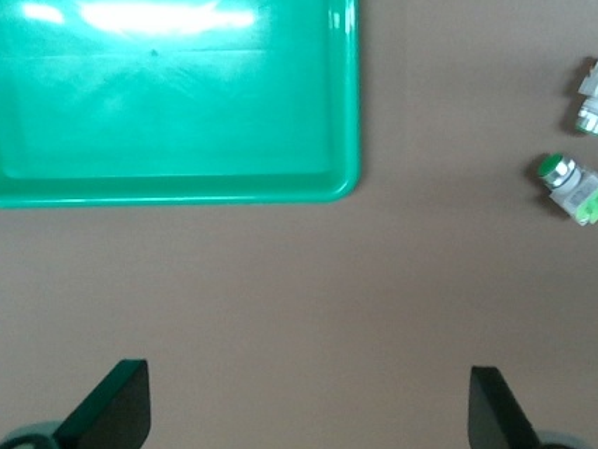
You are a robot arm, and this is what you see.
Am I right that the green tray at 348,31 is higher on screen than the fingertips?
Yes.

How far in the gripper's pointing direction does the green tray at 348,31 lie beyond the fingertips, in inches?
10.9 in in the pointing direction.

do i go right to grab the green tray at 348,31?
Yes

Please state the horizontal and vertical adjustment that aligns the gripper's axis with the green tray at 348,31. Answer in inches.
Move 0.5 in to the right and 6.4 in up.

